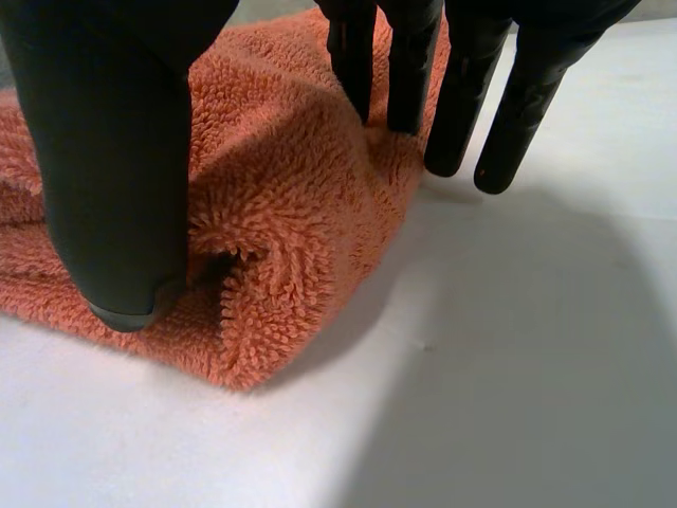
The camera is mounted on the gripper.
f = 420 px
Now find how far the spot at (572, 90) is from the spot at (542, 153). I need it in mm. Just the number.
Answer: 106
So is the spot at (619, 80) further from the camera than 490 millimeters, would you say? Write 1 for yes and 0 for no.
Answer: 0
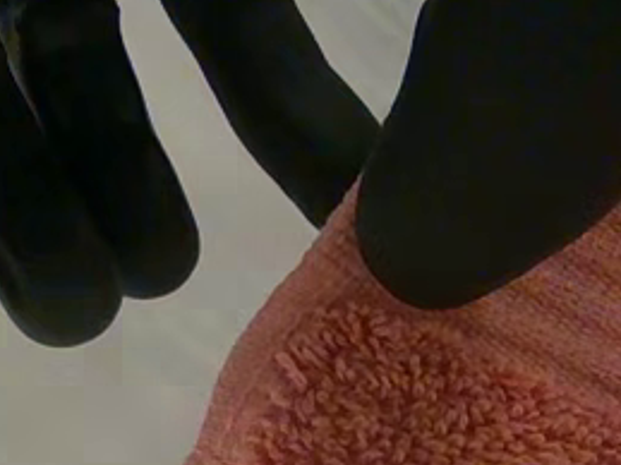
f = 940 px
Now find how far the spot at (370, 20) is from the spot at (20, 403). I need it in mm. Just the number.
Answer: 317
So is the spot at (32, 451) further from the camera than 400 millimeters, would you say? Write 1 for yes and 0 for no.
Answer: 1
